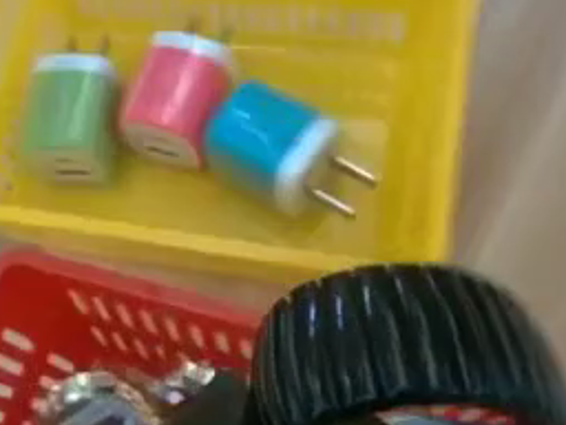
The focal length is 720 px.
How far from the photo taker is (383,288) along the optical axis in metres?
0.092

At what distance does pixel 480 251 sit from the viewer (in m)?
0.234

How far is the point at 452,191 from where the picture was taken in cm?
18.0

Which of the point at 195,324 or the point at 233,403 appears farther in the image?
the point at 195,324

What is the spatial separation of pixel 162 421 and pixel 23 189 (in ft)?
0.358

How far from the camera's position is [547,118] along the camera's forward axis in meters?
0.252

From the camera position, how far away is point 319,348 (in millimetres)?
87

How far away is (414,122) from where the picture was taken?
22.9cm

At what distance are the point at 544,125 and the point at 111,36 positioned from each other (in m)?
0.155

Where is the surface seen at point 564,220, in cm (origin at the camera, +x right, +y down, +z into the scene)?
(8.8, 0.3, 23.7)

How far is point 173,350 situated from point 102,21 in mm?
134

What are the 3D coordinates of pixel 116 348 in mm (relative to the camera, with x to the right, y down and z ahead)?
(-51, 41, 210)

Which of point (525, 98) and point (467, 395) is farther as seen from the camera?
point (525, 98)

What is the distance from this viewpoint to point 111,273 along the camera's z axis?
6.88 inches

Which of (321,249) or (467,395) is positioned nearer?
(467,395)

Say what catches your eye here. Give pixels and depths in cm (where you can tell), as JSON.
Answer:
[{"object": "black ribbed ring", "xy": [418, 350]}, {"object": "yellow tray", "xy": [151, 235], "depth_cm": 17.9}]

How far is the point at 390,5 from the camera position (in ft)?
0.796
